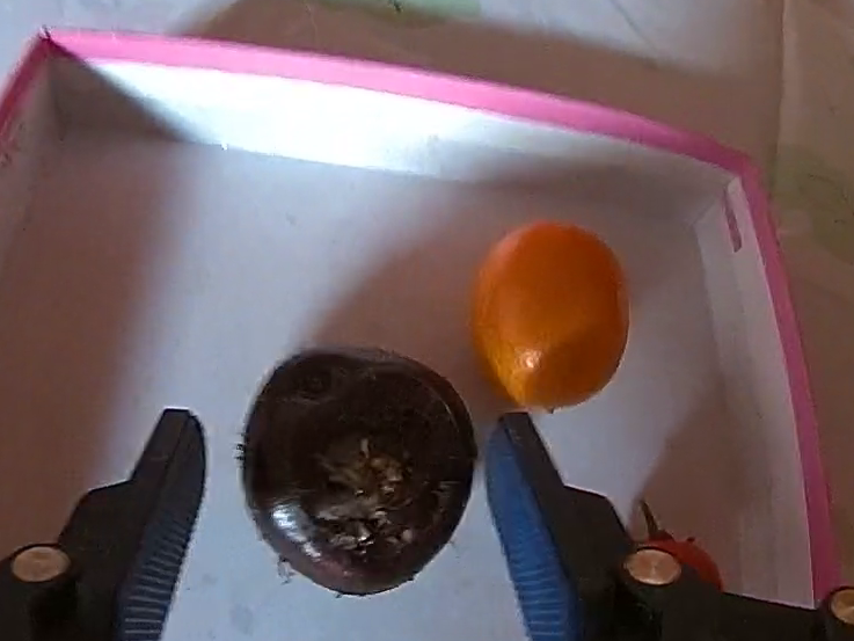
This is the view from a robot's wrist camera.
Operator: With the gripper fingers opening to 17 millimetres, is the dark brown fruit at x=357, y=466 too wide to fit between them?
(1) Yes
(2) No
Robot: 1
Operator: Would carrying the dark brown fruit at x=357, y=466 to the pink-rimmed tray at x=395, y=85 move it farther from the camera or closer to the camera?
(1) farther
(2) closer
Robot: 1
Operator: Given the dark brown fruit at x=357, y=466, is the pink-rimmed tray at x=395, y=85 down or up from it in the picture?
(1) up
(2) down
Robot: 1
